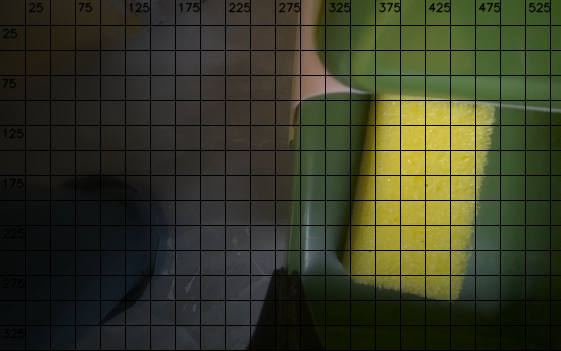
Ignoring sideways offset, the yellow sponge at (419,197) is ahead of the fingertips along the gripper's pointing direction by 4 centimeters.
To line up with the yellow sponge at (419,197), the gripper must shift right.
